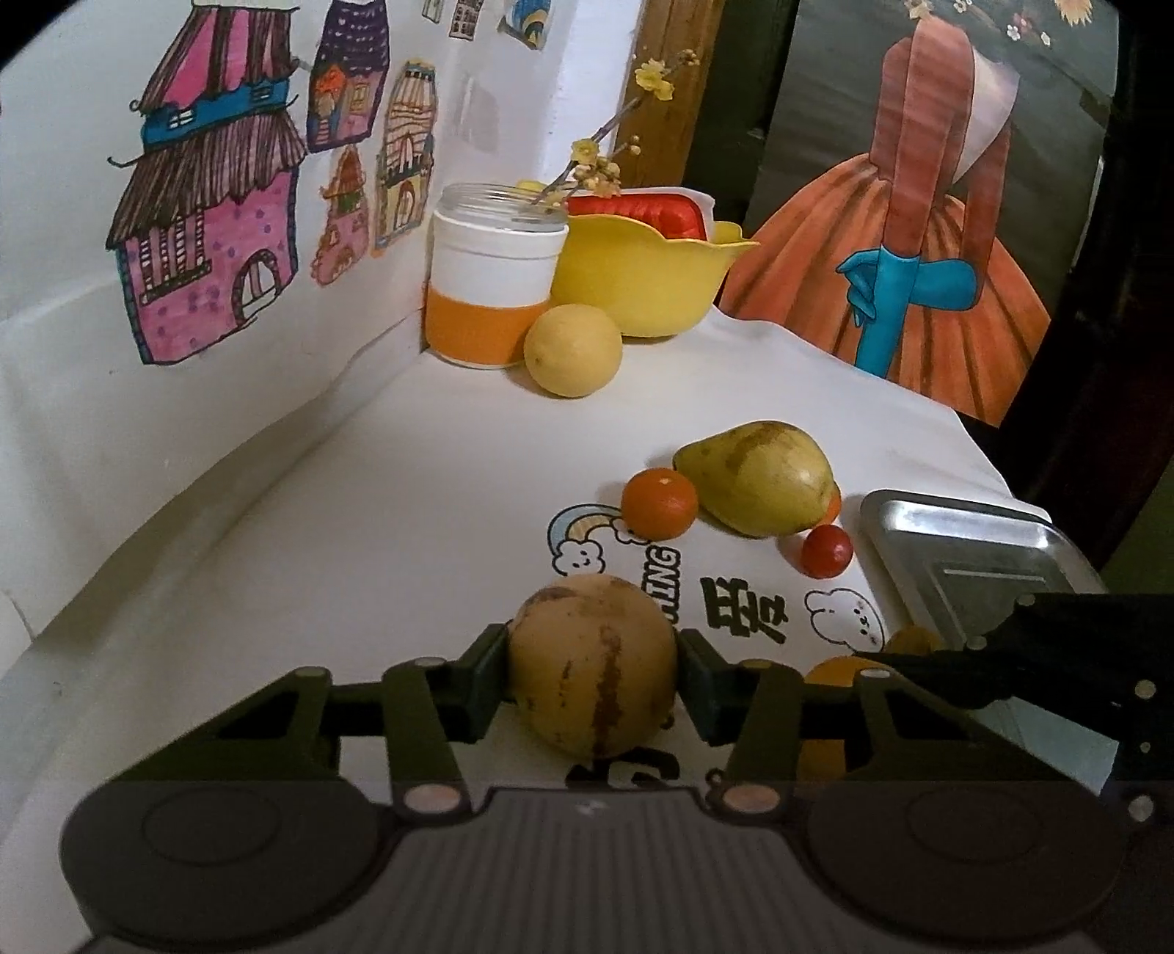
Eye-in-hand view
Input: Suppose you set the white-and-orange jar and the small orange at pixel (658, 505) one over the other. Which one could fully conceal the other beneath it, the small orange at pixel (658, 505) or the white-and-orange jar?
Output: the white-and-orange jar
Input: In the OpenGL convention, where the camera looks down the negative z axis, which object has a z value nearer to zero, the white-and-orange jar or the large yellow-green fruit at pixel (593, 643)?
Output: the large yellow-green fruit
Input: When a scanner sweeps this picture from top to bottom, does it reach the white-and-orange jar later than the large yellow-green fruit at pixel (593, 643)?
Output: no
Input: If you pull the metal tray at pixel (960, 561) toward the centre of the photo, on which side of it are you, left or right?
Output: left
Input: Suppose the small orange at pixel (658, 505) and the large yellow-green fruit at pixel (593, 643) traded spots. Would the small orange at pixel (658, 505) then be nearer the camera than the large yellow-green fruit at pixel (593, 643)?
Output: yes
